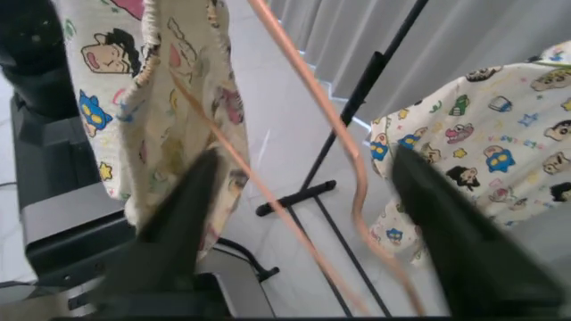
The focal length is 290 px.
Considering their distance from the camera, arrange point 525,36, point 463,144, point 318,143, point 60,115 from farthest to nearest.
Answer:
1. point 318,143
2. point 525,36
3. point 463,144
4. point 60,115

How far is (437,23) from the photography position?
1.155m

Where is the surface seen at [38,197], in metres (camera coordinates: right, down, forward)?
(-0.298, 0.045, 0.349)

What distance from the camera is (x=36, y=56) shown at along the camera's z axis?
317 mm

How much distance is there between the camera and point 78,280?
32.8cm

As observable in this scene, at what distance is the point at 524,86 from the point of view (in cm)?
41.3

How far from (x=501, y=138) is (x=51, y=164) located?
2.245 feet

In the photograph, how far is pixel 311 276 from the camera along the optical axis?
1093mm

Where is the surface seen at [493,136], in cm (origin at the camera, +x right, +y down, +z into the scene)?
(36.1, -4.1, 48.8)

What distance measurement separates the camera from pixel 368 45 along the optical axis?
1431mm

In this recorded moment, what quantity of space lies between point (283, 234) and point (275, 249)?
0.069 metres

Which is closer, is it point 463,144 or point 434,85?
point 463,144

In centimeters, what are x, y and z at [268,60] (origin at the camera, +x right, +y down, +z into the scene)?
(-8.5, -61.9, 177.8)

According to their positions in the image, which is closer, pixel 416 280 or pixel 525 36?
pixel 525 36

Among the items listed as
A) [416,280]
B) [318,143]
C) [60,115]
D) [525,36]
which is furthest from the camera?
[318,143]

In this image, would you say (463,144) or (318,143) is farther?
(318,143)

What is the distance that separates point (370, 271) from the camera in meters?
1.159

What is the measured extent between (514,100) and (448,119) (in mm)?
92

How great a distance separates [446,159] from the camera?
21.35 inches

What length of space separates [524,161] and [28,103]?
29.88 inches

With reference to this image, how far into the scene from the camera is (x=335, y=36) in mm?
1565

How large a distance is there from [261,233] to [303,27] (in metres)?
1.296

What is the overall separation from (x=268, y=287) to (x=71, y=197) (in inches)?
32.54
